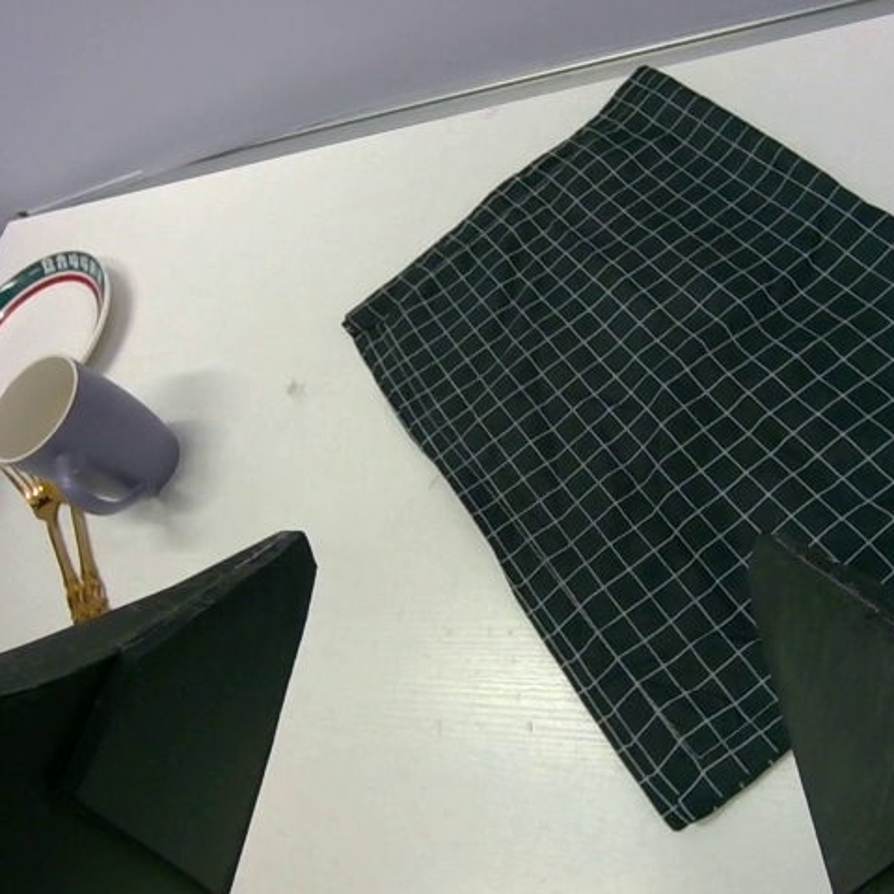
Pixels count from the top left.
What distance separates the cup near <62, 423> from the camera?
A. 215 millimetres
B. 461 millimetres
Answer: B
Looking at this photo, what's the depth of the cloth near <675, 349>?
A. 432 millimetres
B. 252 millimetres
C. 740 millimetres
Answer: A
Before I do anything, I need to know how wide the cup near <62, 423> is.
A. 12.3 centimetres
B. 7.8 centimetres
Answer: B
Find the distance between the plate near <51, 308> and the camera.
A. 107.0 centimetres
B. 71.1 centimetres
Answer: B
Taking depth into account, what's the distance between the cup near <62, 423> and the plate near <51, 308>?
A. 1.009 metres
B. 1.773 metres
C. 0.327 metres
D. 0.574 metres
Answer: C
